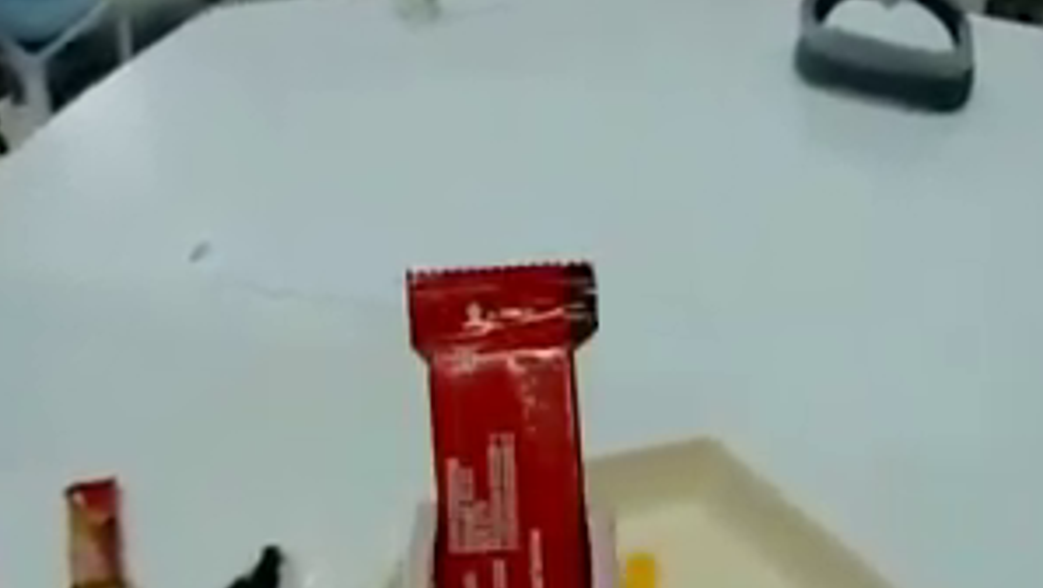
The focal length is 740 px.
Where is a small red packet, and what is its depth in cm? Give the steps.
Location: (498, 334)
Edges: (439, 507), (582, 507)
Apparent size = 582 - 439 = 143 px
Actual size ≈ 2.5 cm
Distance from the camera = focal length × actual size / apparent size = 740 × 2.5 / 143 = 12.9 cm
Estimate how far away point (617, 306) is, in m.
0.423
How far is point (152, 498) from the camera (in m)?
0.359
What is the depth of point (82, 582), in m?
0.306
